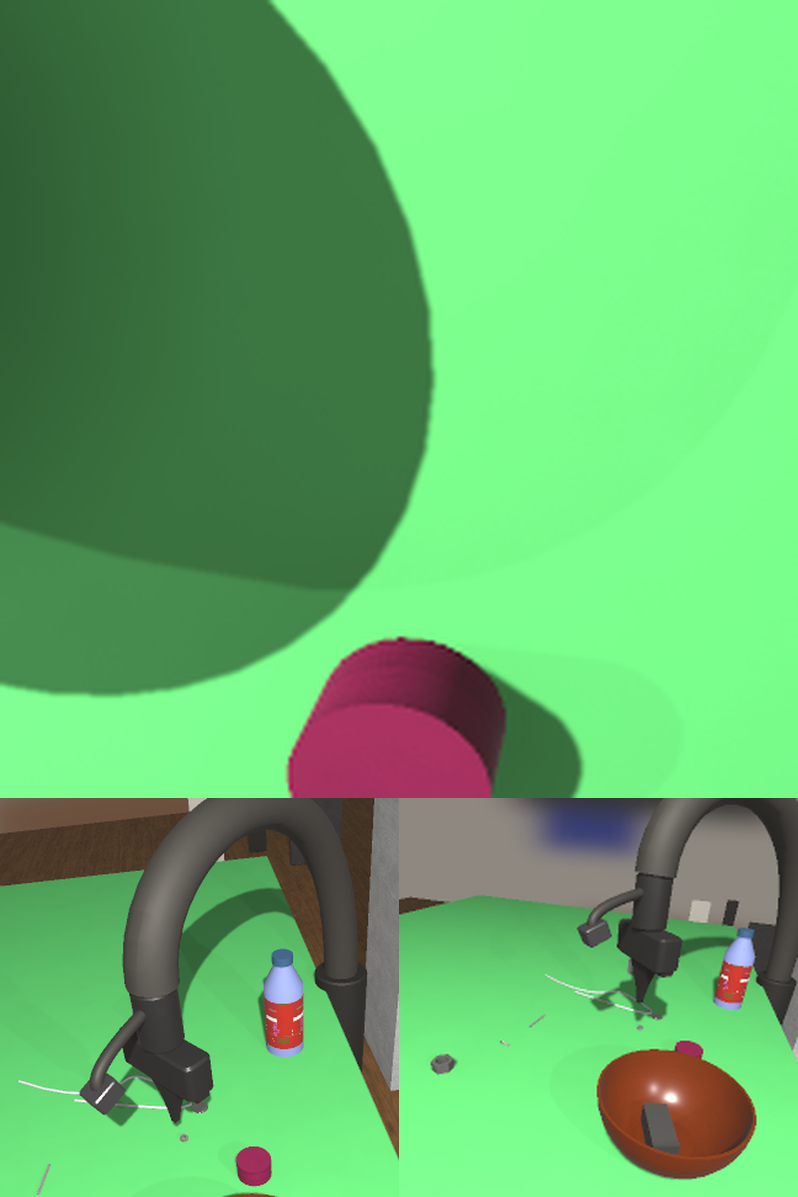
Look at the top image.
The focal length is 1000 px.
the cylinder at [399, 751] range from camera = 201mm
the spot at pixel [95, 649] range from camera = 239mm
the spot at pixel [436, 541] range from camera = 210mm
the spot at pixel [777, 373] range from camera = 180mm
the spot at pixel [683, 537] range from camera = 196mm
